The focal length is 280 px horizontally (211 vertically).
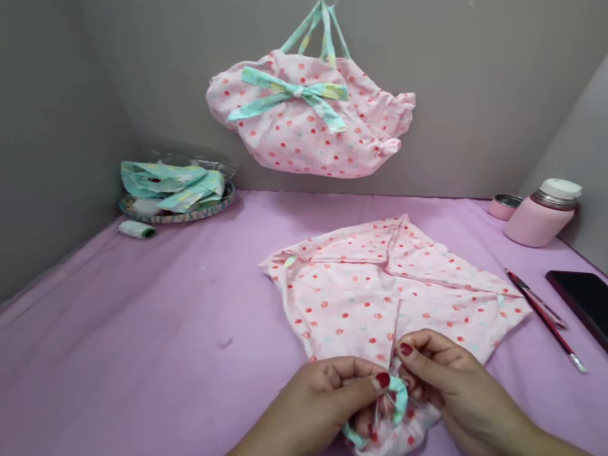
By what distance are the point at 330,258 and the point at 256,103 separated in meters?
0.296

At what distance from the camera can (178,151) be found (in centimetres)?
56.3

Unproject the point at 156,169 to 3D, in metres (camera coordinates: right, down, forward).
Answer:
(-0.232, -0.129, 0.493)

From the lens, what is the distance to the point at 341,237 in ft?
1.518

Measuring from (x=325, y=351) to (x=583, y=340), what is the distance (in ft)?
0.986

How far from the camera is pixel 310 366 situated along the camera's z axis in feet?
0.844

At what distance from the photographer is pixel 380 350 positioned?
0.293 metres

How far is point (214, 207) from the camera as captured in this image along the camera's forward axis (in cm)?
50.6

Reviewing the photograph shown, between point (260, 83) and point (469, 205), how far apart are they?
51.5 cm

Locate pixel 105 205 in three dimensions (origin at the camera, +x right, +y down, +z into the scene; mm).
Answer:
(-320, -55, 530)

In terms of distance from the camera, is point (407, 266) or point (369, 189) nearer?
point (407, 266)

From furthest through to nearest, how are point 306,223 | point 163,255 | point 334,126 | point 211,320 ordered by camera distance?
point 306,223 > point 163,255 > point 211,320 > point 334,126

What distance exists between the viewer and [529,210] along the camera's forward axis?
0.414 m

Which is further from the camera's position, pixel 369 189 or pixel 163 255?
pixel 369 189

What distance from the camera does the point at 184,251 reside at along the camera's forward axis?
0.461m

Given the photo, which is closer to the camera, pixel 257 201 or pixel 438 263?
pixel 438 263

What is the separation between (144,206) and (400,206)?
0.470 metres

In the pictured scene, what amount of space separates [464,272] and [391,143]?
0.275 meters

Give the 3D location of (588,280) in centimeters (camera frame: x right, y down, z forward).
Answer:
(42.5, 11.0, 36.6)

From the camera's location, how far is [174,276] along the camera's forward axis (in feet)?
1.374

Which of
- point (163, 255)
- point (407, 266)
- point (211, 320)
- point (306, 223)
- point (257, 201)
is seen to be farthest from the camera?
point (257, 201)

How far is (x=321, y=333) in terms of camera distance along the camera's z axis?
33.3cm

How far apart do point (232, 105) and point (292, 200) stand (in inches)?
10.53
